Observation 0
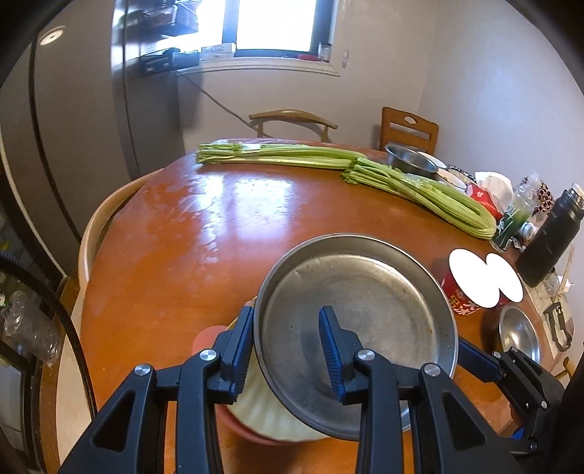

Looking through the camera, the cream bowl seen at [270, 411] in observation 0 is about 150 mm away.
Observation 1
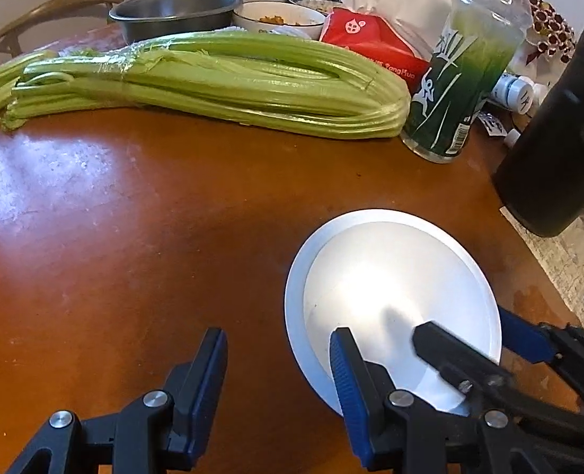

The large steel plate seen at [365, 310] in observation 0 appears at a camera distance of 150 mm.
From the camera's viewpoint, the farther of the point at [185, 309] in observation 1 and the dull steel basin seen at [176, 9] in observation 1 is the dull steel basin seen at [176, 9] in observation 1.
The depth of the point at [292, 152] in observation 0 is 487 mm.
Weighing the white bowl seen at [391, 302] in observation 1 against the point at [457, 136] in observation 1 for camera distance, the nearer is the white bowl seen at [391, 302] in observation 1.
